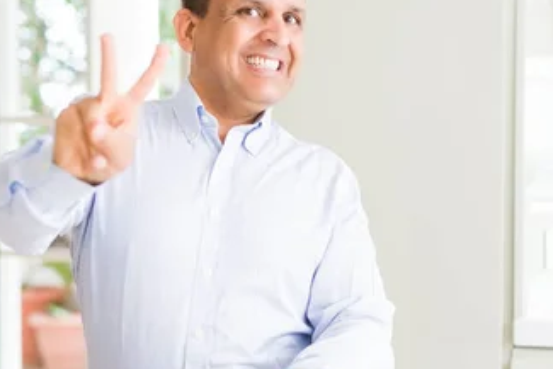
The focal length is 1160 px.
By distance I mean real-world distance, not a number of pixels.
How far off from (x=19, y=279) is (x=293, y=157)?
1.60m

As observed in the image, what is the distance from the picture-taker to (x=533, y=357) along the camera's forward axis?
254 centimetres

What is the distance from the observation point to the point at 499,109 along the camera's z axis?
100 inches

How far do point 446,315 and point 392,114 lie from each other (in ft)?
1.54

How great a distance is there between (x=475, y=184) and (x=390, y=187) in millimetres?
195

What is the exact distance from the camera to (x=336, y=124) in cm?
268

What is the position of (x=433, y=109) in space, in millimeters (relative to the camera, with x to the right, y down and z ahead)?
(351, -168, 2598)

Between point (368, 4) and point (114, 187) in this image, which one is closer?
point (114, 187)

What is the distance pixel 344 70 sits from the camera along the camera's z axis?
8.76 feet

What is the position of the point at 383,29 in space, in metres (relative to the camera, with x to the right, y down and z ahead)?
(0.24, -0.35, 2.64)

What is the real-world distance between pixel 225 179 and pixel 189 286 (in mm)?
188

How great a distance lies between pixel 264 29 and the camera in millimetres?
1906

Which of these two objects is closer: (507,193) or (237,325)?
(237,325)

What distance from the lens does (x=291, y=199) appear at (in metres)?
1.90

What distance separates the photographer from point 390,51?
263cm

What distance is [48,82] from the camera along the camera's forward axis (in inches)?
132

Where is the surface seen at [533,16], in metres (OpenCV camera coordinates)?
(0.59, -0.39, 2.66)

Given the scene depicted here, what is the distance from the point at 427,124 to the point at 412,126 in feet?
0.12

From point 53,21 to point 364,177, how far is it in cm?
115

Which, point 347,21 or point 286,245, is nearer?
point 286,245

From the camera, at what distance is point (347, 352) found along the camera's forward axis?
1.72 metres
